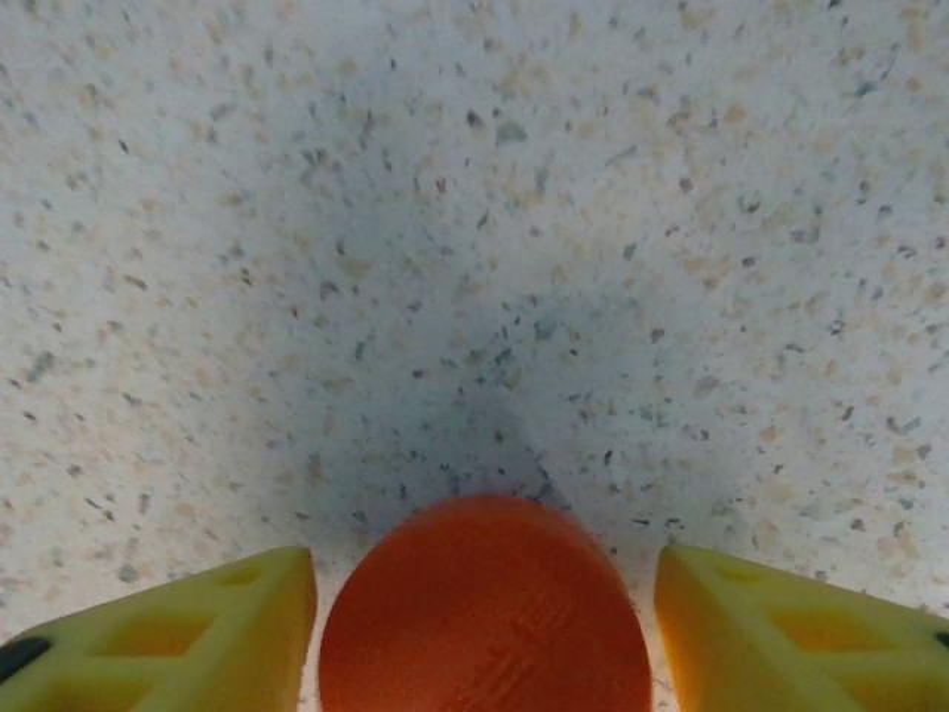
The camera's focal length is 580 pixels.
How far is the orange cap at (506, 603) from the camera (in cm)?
8.8
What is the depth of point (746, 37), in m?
0.099
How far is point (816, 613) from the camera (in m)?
0.070
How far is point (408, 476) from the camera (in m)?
0.106
